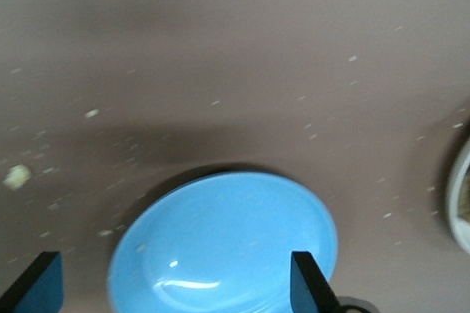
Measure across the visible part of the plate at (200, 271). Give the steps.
Actual size ≈ 20.1 cm
Edge pixels: (112, 260), (335, 260)
Size in pixels = 335 - 112 = 223 px
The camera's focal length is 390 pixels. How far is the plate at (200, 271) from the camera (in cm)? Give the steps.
Distance = focal length · actual size / size in pixels = 390 · 20.1 / 223 = 35.2 cm
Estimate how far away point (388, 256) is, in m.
0.400
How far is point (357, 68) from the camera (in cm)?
31.5
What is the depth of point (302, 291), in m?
0.130
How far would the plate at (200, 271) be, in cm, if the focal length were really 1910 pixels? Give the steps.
Distance = focal length · actual size / size in pixels = 1910 · 20.1 / 223 = 172.2 cm
